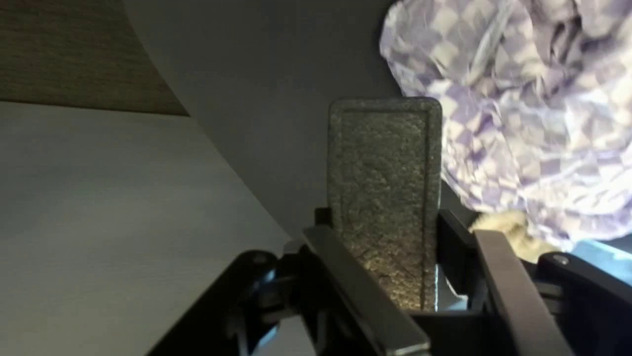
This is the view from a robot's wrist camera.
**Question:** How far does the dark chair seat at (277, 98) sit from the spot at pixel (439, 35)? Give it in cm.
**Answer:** 12.3 cm

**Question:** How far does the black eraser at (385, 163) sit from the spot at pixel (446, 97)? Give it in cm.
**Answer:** 13.9 cm

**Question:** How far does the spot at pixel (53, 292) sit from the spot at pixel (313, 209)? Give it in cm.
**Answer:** 39.4 cm

